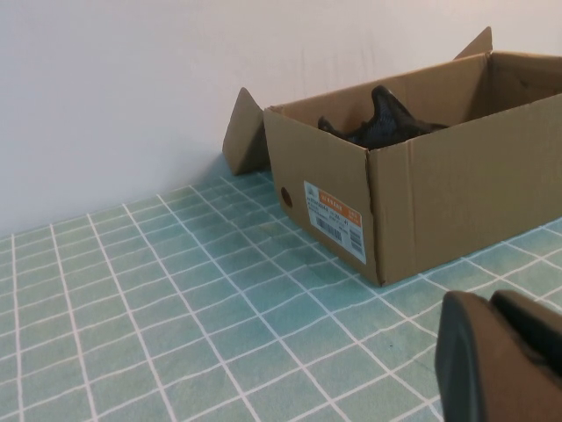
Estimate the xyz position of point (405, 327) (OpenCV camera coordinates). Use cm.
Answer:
(9.8, 8.4, 40.9)

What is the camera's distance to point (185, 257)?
58.0 cm

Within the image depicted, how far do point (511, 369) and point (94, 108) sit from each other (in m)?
0.692

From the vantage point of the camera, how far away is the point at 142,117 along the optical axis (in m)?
0.720

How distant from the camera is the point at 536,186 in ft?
1.671

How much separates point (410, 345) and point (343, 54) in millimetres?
527

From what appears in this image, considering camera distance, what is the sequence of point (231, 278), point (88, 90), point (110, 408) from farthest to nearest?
1. point (88, 90)
2. point (231, 278)
3. point (110, 408)

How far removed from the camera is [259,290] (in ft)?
1.613

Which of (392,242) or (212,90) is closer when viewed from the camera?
(392,242)

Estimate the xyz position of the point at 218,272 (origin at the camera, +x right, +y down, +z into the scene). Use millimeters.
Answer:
(-60, 55, 538)

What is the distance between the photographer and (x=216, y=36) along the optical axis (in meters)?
0.716

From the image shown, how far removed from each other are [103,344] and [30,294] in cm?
15.4

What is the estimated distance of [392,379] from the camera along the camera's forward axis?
36.3 centimetres

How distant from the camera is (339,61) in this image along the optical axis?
79.6 cm

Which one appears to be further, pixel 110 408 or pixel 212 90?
pixel 212 90

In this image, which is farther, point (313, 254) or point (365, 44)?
point (365, 44)

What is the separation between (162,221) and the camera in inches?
26.79

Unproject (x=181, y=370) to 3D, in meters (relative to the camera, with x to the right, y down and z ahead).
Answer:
(-0.074, 0.117, 0.409)

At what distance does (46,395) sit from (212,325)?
13.7 centimetres

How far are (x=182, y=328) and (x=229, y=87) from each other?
15.84 inches

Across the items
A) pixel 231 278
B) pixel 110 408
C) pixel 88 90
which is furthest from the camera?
pixel 88 90

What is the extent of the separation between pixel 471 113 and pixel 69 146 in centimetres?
52.8

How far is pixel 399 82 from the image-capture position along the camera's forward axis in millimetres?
643
